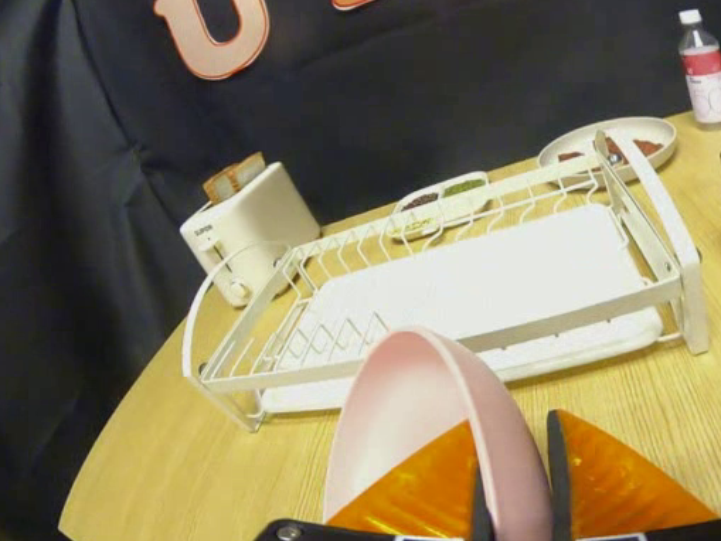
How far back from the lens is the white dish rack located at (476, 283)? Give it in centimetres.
43.1
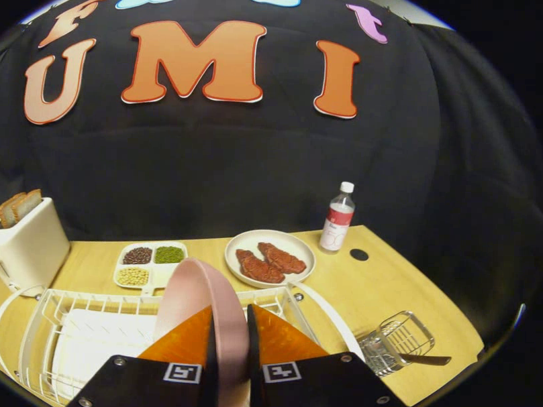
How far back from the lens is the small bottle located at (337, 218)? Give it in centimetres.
46.8
